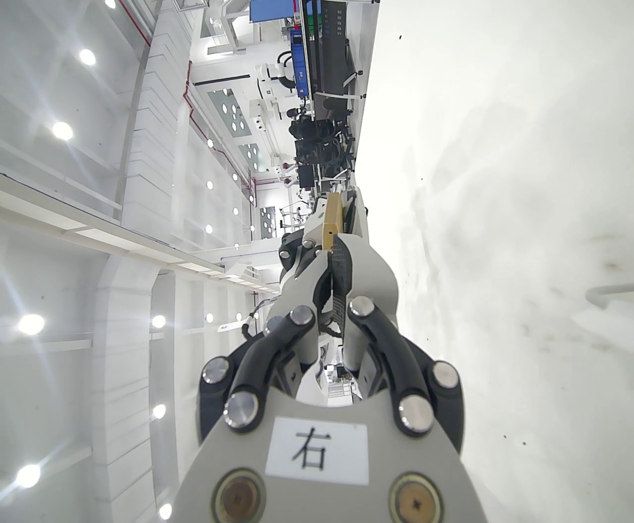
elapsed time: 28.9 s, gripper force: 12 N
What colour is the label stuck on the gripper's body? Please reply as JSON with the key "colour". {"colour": "white"}
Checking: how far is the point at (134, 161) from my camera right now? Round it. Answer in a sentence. I'd estimate 389 centimeters.
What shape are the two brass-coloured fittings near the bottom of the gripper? Round, like discs
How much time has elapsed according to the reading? The elapsed time is 28.9 s.
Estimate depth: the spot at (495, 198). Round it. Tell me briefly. About 16 centimeters from the camera.
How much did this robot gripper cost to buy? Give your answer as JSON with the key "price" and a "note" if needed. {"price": null, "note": "The photo can't show what the gripper cost."}
